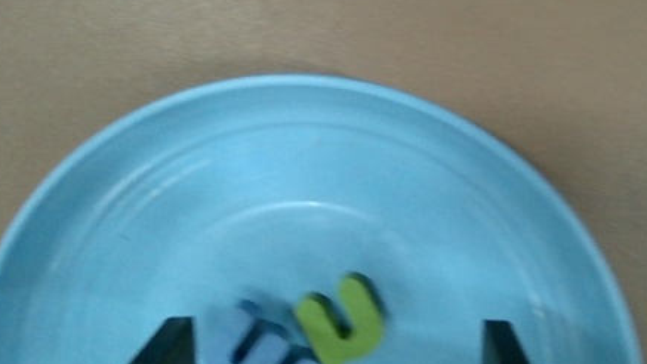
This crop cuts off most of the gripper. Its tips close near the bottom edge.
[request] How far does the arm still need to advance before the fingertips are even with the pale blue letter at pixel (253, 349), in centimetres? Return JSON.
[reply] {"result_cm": 1.7}
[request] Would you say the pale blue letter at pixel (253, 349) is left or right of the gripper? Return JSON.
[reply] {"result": "left"}
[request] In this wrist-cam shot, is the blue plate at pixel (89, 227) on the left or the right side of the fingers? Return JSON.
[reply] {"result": "left"}
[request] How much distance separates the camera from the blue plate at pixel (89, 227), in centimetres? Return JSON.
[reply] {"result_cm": 17.7}
